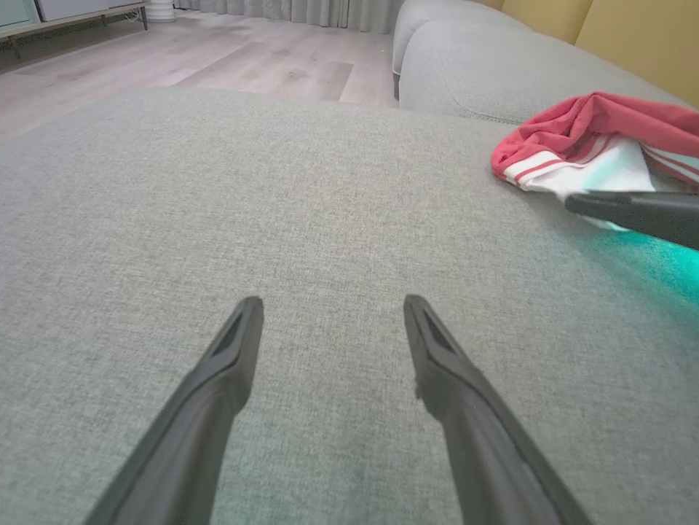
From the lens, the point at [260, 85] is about 164.8 centimeters away.
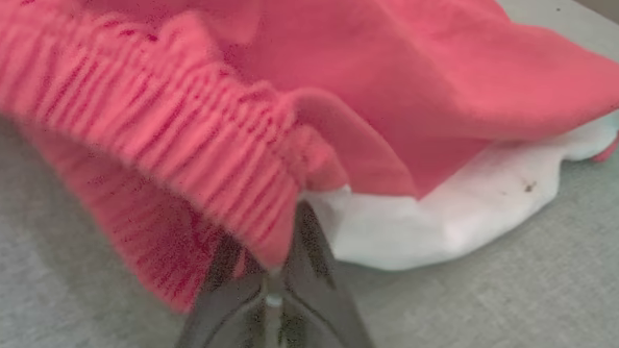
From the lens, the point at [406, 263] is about 14.1 centimeters away.
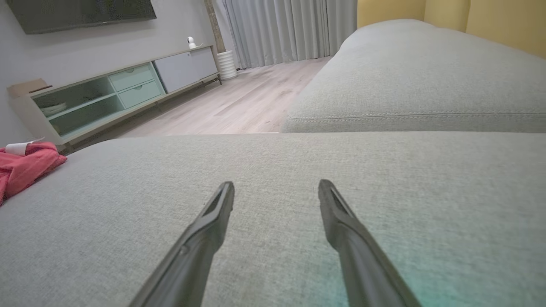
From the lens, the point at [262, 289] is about 9.8 centimeters away.
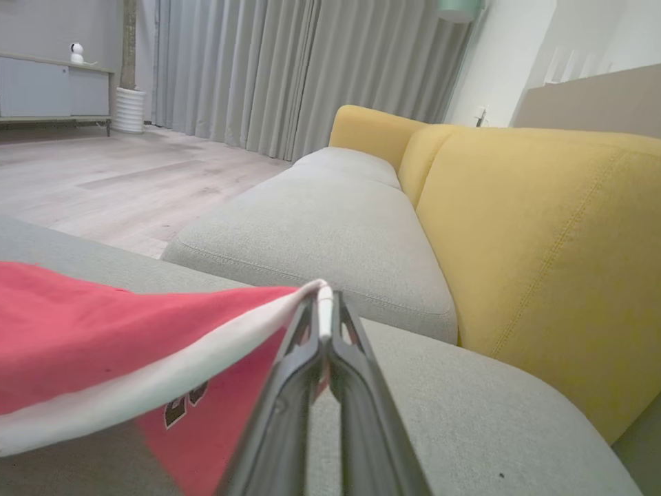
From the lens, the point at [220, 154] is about 317.8 centimeters away.
